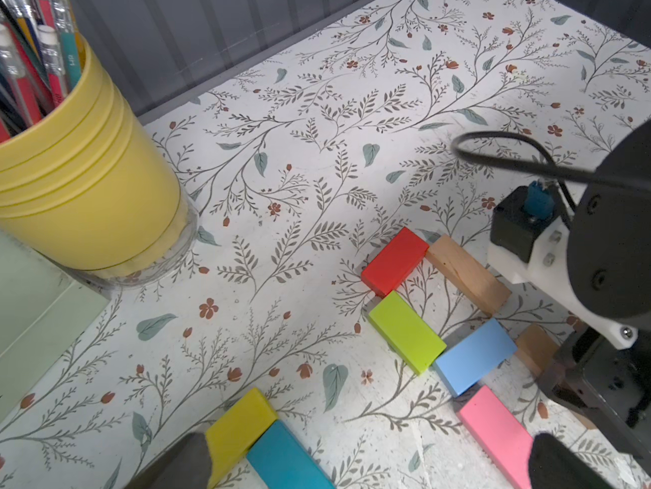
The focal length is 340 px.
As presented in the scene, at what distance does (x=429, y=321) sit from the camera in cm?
27.6

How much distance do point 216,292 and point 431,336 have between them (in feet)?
0.621

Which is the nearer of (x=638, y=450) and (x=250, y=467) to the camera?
(x=638, y=450)

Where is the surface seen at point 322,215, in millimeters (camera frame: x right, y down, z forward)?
(-1, -26, 339)

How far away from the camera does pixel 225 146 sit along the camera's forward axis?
39.6cm

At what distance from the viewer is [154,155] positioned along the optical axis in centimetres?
27.6

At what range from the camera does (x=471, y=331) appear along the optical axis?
0.267 metres

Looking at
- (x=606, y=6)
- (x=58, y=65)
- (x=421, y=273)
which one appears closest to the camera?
(x=58, y=65)

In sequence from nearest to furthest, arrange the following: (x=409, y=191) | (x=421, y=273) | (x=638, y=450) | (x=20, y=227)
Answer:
1. (x=638, y=450)
2. (x=20, y=227)
3. (x=421, y=273)
4. (x=409, y=191)

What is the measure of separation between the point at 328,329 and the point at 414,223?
0.414 feet

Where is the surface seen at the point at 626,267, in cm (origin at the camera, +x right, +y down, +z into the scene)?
(8.7, 0.6, 8.7)

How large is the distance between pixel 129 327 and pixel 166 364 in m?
0.049

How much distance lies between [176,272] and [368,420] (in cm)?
21.0

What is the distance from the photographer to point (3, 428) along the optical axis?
0.282 m

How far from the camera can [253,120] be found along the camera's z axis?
41.1 centimetres

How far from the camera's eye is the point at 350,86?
1.387ft

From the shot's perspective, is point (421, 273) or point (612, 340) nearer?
point (612, 340)

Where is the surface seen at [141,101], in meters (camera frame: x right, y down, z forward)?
(-0.223, -0.164, 0.455)

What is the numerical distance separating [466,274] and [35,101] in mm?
291

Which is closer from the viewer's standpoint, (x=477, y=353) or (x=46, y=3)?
(x=46, y=3)

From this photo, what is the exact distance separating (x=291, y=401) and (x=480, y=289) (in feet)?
0.572

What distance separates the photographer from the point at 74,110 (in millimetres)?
204

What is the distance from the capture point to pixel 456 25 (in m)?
0.458
